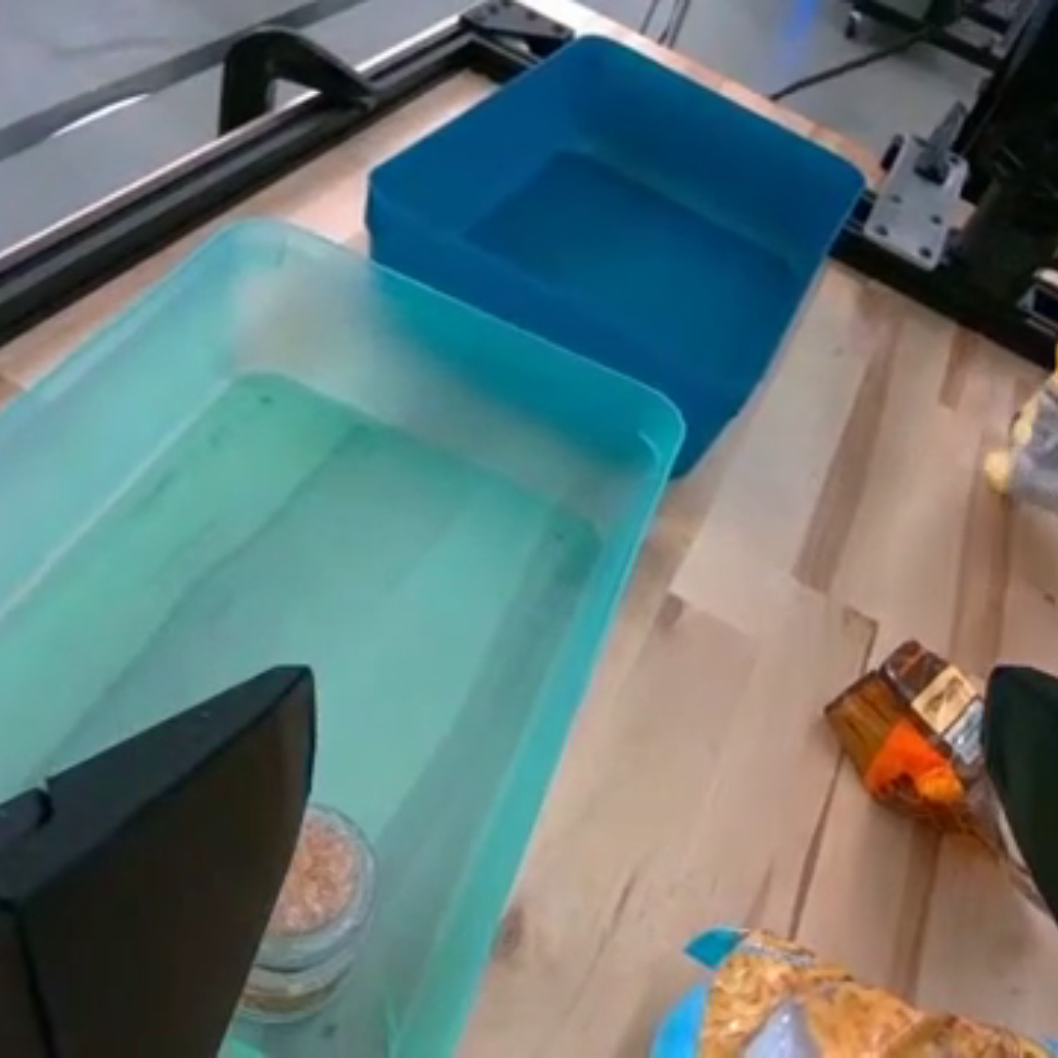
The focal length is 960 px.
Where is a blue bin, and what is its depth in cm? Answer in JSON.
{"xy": [615, 210], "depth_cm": 56.9}
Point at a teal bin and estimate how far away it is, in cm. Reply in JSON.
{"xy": [321, 480], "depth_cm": 37.2}
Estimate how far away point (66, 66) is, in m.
2.015
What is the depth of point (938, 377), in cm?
55.6
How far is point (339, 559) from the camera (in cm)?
35.1
